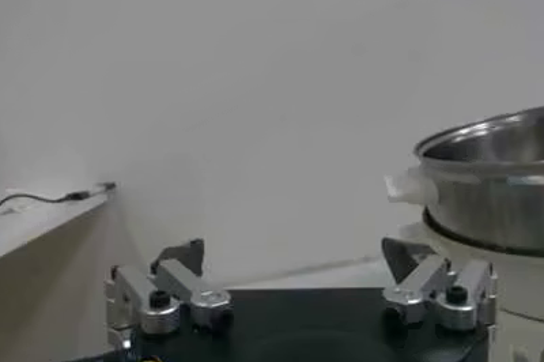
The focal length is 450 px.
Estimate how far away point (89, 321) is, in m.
0.827
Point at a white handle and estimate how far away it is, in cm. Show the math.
Pixel: (412, 189)
Edges: (386, 186), (435, 186)
Apparent span = 435 - 386 = 49 px
Real span ≈ 4.7 cm
Depth = focal length * real span / apparent span = 450 * 4.7 / 49 = 43.2 cm
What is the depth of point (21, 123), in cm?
80.3
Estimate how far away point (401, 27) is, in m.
0.714
